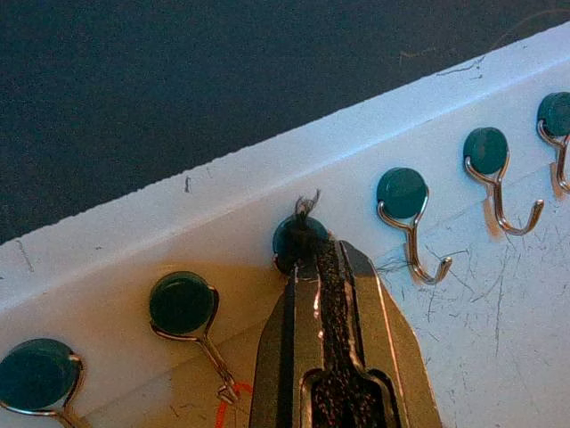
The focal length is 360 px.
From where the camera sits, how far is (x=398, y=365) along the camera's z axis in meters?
0.066

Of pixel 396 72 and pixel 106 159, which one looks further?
pixel 396 72

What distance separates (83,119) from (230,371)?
88 millimetres

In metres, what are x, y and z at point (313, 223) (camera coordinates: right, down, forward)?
(0.008, 0.003, 0.119)

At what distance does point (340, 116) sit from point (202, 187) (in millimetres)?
52

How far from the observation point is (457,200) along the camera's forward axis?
14.0cm

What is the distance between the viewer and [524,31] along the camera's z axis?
14.2 cm

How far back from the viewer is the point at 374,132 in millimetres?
127

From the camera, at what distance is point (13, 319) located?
97 mm

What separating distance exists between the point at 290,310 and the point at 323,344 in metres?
0.010

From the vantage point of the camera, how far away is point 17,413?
0.099 meters

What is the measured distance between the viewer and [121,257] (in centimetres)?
10.5

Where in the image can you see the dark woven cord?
[328,285]

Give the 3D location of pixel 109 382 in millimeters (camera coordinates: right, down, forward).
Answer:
(-53, 50, 106)

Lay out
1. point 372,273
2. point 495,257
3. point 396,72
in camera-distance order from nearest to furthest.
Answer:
point 372,273 → point 396,72 → point 495,257

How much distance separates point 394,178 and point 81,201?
0.329 ft

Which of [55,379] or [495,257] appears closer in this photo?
[55,379]

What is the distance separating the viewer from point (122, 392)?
0.355 feet
